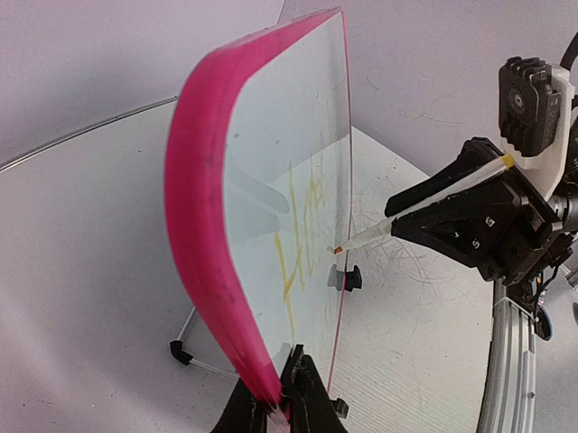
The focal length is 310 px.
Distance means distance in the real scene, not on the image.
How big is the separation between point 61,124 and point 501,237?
58.3 cm

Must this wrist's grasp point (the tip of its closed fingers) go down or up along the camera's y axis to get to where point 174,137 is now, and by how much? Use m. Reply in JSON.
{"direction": "up", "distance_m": 0.062}

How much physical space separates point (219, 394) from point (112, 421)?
10.0cm

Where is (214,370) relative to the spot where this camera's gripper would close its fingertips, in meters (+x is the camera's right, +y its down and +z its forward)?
(-0.061, 0.094, 0.158)

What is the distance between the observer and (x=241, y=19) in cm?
61.3

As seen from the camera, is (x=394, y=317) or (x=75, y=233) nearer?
(x=75, y=233)

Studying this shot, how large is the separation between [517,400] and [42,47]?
0.838 m

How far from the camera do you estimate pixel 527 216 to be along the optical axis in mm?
155

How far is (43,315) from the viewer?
0.222m

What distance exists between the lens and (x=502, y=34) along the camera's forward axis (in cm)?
45.9

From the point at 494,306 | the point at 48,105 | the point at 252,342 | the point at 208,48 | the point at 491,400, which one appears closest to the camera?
the point at 252,342

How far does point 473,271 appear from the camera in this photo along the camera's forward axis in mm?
479

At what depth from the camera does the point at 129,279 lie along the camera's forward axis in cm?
28.6

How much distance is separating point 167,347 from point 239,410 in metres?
0.227

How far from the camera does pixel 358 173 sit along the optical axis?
1.883ft

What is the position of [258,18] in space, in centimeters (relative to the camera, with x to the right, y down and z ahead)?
(-5.6, -47.6, 65.8)

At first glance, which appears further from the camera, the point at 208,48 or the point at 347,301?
the point at 208,48

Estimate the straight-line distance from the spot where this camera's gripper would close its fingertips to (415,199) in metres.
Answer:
0.134

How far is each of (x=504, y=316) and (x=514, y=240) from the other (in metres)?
0.365

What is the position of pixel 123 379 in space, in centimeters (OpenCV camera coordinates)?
(-13.7, 14.6, 21.6)

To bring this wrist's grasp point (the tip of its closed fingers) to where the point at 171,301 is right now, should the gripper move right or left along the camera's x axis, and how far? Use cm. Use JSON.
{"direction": "left", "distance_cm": 11.1}

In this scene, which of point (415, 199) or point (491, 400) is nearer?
point (415, 199)

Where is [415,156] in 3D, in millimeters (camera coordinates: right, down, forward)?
(336, -136, 712)

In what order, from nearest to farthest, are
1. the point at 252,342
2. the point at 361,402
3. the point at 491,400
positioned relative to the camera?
1. the point at 252,342
2. the point at 361,402
3. the point at 491,400

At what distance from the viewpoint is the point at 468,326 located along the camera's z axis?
0.381m

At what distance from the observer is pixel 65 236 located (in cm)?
28.8

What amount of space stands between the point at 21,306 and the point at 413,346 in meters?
0.440
